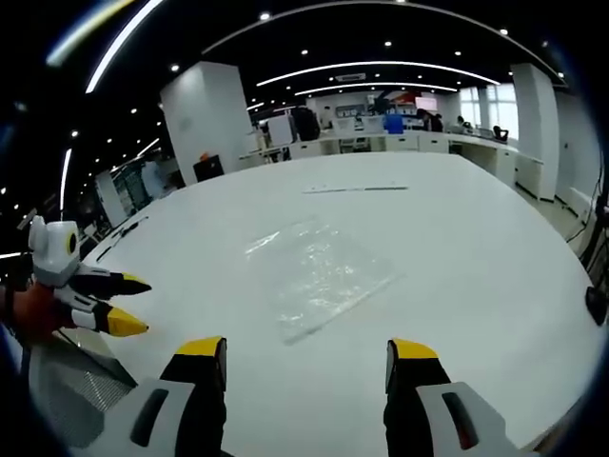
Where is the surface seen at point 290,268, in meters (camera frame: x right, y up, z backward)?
(-0.019, -0.036, -0.275)

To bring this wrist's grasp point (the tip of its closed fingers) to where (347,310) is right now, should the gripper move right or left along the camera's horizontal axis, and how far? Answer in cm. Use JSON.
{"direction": "right", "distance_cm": 3.5}

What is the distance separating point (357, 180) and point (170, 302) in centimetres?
49.0

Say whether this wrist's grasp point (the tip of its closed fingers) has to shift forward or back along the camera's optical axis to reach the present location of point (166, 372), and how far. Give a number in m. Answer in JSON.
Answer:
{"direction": "back", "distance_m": 0.074}

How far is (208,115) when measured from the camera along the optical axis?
6.699 ft

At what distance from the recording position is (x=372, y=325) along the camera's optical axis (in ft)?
0.590

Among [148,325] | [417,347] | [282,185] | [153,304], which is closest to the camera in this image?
[417,347]

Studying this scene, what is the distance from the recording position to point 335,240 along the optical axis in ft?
0.981

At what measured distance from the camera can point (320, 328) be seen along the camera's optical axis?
0.191 m

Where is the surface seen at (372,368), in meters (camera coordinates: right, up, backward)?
(0.060, -0.113, -0.144)

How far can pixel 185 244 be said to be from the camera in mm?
411

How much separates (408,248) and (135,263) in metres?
0.628

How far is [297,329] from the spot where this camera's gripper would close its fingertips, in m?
0.080

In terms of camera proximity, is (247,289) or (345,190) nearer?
(247,289)

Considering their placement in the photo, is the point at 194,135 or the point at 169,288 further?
the point at 194,135

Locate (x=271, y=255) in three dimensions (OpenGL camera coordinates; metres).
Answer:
(-0.051, -0.021, -0.305)

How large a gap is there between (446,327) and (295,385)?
15.6cm

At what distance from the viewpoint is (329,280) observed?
240 mm

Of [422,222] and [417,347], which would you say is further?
[422,222]

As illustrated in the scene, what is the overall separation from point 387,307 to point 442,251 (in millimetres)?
117

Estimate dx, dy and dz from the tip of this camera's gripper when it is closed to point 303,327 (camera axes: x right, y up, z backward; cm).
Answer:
(-1.3, -3.4, -7.0)

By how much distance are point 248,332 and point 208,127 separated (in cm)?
277.0

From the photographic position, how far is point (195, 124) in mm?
1986

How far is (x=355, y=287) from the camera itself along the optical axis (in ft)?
0.730

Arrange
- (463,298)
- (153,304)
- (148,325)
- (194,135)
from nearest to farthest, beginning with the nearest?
(463,298) < (148,325) < (153,304) < (194,135)

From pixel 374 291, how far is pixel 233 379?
0.179 metres

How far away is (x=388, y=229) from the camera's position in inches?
11.42
